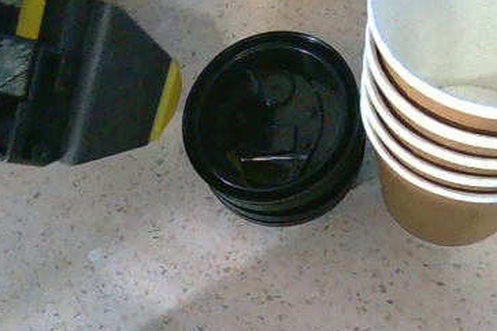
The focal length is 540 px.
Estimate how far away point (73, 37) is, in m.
0.184
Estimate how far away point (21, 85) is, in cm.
17.8
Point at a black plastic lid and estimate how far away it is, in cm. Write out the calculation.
Location: (273, 126)
Endpoints: (258, 34), (287, 225)
Apparent size = sqrt((287 - 258)^2 + (225 - 34)^2) = 193 px
True size: about 10.1 cm
Distance from the camera = focal length * true size / apparent size = 540 * 10.1 / 193 = 28.3 cm
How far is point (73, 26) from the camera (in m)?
0.182
